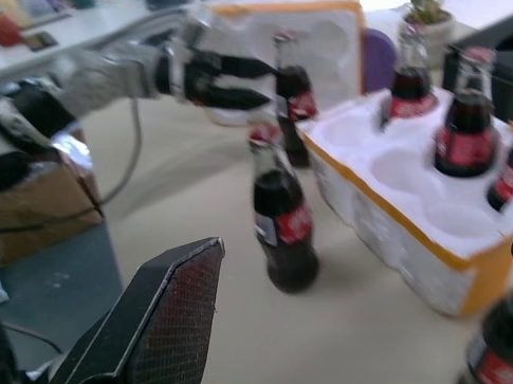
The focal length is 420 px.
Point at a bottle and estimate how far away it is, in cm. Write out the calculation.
Pixel: (466, 139)
Endpoints: (464, 177), (471, 47)
Apparent size = √((471 − 464)² + (177 − 47)²) = 130 px
Actual size ≈ 11.2 cm
Depth = focal length × actual size ÷ apparent size = 420 × 11.2 ÷ 130 = 36.2 cm
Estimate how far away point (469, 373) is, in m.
0.296
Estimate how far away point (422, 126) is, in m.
0.423
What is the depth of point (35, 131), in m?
0.451
